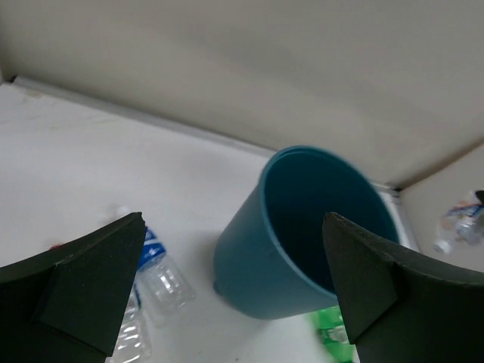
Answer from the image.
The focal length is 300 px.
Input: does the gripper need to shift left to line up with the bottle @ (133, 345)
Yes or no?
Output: Yes.
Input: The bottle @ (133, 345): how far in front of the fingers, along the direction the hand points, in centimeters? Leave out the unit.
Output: 1.0
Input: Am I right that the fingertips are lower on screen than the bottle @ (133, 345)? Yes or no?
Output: No.
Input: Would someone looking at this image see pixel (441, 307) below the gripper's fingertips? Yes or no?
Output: Yes.
